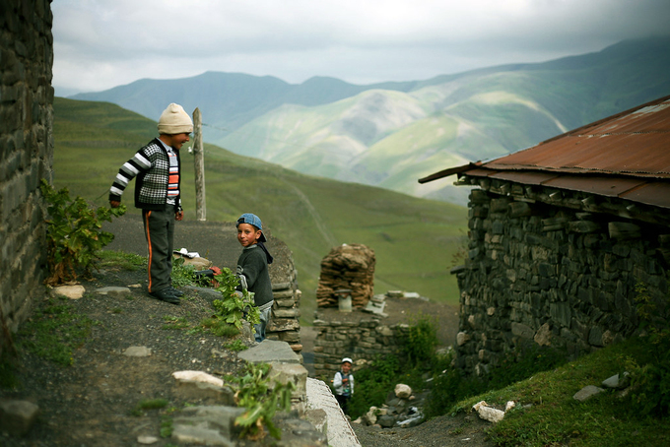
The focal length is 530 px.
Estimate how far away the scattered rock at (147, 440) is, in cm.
273.4
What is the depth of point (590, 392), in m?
5.074
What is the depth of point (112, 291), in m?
4.824
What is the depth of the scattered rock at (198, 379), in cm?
347.1
